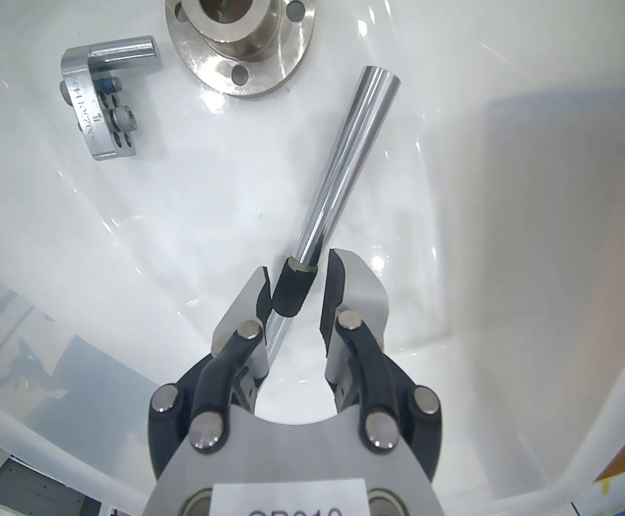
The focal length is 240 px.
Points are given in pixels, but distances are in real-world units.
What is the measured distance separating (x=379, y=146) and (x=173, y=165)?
0.109m

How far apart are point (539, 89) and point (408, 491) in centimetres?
16.9

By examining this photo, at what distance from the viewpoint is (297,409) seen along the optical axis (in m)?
0.222

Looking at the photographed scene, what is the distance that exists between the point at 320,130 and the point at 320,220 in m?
0.045

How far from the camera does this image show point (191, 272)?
0.508ft

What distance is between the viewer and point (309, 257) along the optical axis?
0.434ft

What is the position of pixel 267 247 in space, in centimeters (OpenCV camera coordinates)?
(-2.2, -0.7, 14.5)

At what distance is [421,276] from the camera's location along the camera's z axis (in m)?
0.152

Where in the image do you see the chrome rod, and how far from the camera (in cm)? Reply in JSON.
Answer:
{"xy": [341, 162], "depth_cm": 11.2}

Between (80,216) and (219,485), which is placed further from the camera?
(80,216)

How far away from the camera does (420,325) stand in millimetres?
172

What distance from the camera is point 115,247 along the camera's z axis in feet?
0.480

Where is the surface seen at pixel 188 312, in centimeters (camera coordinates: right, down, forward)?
(-8.2, 3.9, 17.0)

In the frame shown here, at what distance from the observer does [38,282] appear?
15.8 centimetres

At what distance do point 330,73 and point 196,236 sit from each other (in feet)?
0.370

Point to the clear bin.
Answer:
(536, 316)

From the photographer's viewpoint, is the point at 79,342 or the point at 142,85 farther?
the point at 79,342

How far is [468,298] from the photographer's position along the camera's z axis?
15.6 cm

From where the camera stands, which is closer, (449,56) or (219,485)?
(219,485)
